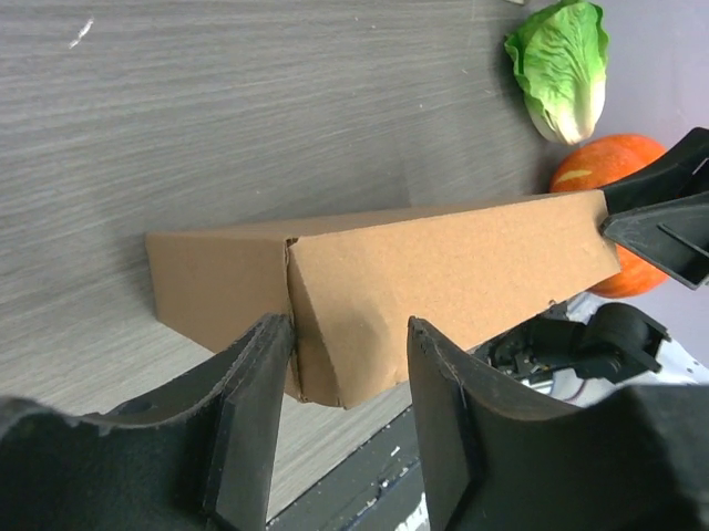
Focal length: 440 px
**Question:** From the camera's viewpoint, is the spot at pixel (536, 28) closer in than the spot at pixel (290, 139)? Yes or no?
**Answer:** no

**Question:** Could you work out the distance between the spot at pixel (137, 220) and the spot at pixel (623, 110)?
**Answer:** about 28.5 inches

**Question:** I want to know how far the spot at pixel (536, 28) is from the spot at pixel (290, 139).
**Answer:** about 14.3 inches

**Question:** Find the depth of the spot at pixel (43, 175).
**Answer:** about 9.9 inches

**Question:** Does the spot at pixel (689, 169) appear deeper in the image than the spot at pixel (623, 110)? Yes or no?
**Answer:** no

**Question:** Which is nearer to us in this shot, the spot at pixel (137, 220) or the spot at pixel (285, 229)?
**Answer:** the spot at pixel (285, 229)

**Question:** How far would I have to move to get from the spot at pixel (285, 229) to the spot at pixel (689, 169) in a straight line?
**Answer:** about 12.6 inches

